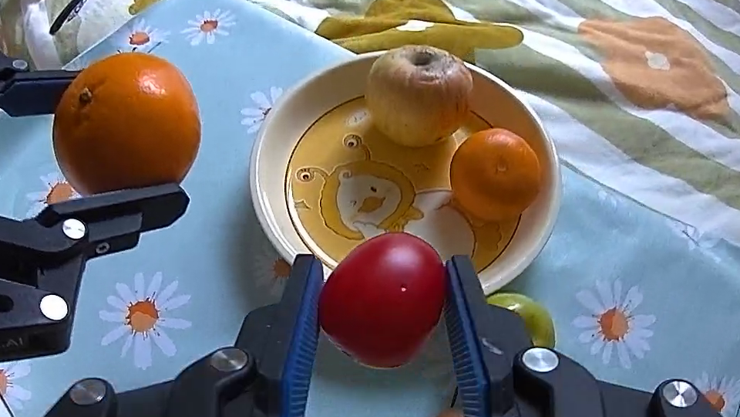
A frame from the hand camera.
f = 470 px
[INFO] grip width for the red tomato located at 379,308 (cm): 2.7
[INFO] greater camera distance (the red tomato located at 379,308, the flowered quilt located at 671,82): flowered quilt
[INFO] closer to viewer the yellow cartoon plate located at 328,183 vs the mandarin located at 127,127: mandarin
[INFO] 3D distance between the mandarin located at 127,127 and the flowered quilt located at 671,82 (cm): 75.5
